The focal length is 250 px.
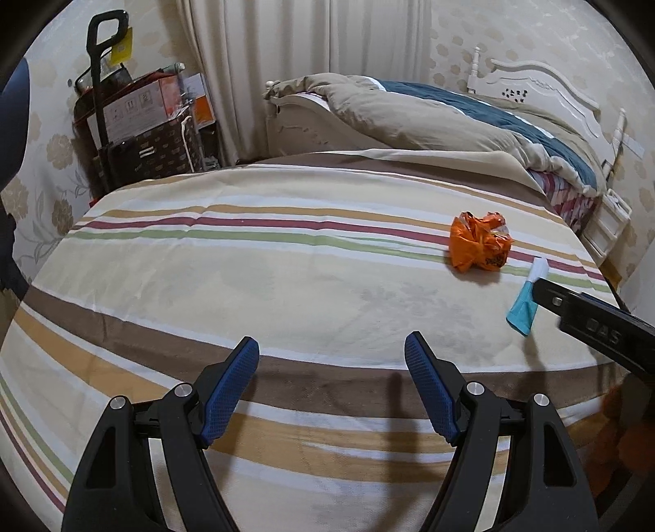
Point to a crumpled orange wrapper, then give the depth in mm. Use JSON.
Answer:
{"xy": [478, 244], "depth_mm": 160}

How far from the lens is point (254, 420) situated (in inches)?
4.23

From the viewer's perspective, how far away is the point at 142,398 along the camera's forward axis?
106 millimetres

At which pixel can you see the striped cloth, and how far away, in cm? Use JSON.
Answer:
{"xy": [245, 261], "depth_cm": 18.2}

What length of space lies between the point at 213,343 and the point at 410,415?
119 millimetres

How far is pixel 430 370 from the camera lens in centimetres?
8.7

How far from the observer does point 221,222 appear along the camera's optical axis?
0.711 feet

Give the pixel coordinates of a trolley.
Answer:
(134, 119)

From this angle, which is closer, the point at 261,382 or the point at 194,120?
the point at 261,382

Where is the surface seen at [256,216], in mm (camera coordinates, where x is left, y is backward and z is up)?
(66, -221, 54)

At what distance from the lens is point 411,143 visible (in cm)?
39.6

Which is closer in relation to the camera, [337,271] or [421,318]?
[421,318]

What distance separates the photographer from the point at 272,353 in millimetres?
134

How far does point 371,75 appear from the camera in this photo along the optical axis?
61.49 inches

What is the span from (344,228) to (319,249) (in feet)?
0.11

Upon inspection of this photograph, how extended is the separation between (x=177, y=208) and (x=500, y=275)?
0.33 m

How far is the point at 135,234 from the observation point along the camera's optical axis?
0.21 meters

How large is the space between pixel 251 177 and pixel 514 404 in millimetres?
306

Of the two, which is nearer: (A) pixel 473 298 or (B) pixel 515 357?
(B) pixel 515 357

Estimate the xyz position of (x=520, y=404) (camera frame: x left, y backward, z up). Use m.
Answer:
(-0.072, -0.064, -0.049)
